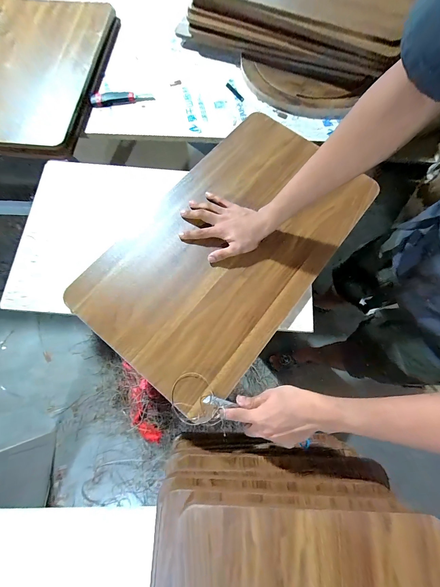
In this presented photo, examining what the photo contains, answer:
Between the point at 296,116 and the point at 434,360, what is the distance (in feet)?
2.62

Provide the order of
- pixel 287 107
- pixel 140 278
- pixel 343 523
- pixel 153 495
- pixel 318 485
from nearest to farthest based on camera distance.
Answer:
pixel 343 523 < pixel 318 485 < pixel 140 278 < pixel 287 107 < pixel 153 495

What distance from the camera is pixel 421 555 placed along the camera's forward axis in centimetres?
33.8

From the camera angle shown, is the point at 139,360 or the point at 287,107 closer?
the point at 139,360

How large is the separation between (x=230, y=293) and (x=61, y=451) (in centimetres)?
133.6

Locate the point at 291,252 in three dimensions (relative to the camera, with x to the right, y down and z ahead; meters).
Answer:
(0.161, -0.092, 0.543)

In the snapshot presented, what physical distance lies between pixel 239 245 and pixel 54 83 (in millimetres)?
918

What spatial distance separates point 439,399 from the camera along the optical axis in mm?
340

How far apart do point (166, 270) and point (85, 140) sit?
554mm

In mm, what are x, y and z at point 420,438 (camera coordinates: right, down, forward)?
(271, 195, 325)

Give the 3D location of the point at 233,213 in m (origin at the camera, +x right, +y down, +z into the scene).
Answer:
(0.029, -0.175, 0.529)

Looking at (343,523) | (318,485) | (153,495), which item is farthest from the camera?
(153,495)

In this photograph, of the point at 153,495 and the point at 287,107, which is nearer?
the point at 287,107

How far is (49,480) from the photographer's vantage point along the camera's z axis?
1.07 meters

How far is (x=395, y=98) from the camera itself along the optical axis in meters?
0.32

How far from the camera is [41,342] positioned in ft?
4.52

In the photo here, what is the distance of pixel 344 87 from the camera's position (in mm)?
776

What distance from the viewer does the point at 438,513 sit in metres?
1.34

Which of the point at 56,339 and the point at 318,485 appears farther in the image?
the point at 56,339

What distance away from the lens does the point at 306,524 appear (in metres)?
0.34

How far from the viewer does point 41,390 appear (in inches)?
50.69

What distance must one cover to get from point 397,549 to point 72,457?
1395mm

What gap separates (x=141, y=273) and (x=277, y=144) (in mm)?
486
